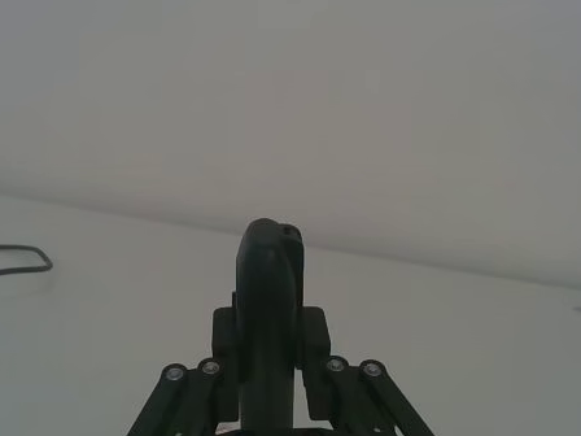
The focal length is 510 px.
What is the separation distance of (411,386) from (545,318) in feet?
0.545

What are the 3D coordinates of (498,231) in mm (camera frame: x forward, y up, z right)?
(516, -13, 203)

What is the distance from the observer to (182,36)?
0.494m

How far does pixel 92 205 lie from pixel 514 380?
477mm

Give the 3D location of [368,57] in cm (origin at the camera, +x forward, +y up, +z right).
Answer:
(46.9, 14.6, 7.0)

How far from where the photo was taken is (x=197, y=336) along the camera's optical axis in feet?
1.266

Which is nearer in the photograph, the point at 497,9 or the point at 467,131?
the point at 497,9

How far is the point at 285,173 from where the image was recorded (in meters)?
0.535

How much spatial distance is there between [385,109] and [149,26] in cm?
24.6

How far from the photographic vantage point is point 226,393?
148 mm

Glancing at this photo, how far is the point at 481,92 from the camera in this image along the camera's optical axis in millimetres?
463

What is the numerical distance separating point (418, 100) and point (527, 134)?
0.100 metres

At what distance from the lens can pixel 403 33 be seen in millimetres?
455

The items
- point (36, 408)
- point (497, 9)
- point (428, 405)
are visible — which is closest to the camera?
point (36, 408)

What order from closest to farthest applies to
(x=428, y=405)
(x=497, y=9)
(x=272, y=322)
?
(x=272, y=322)
(x=428, y=405)
(x=497, y=9)

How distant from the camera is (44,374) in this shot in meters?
0.337

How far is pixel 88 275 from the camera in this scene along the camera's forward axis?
0.453 meters

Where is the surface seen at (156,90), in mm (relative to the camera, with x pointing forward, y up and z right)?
(524, 134, -141)

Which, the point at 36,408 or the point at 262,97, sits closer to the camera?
the point at 36,408

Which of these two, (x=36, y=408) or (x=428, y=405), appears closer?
(x=36, y=408)

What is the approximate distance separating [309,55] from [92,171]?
0.949 ft

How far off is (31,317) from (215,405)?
1.028 ft

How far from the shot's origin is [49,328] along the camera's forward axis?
15.02 inches
